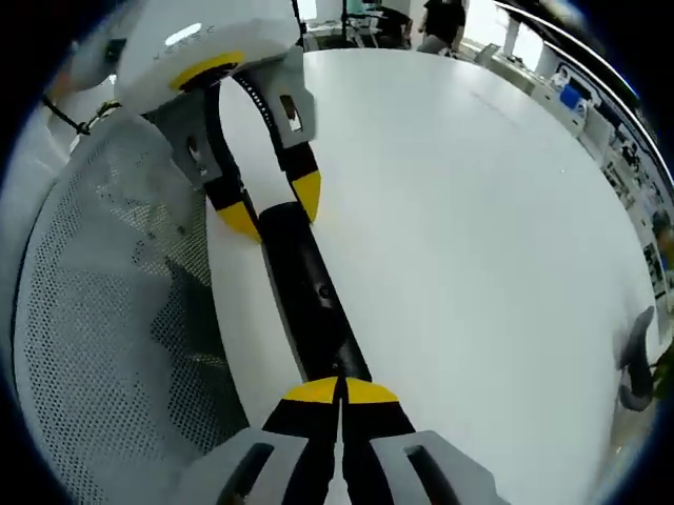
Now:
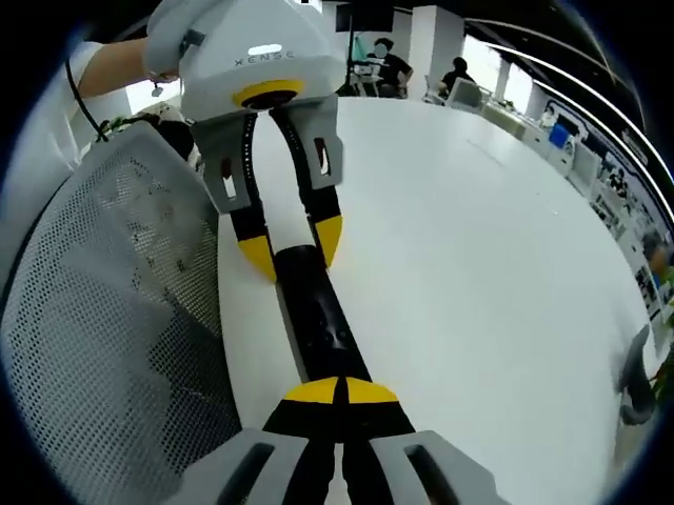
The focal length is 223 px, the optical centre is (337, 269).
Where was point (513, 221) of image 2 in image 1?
[519, 176]
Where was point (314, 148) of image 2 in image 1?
[281, 107]
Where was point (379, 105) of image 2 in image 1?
[375, 56]
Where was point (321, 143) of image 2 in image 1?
[289, 100]
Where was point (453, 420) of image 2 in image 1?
[443, 388]
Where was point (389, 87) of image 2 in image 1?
[388, 39]
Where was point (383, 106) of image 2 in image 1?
[380, 57]
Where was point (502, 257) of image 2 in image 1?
[506, 213]
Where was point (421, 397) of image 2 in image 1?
[410, 362]
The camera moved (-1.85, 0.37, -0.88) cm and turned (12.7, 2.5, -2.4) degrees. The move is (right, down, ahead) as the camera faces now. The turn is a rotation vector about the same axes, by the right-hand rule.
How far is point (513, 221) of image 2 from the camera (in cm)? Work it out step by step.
In image 1: (519, 176)
Lens distortion: too large to triangulate
Depth by eye ≈ 24.7 cm
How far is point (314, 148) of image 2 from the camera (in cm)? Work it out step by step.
In image 1: (281, 107)
Lens distortion: too large to triangulate
Depth by eye ≈ 12.3 cm
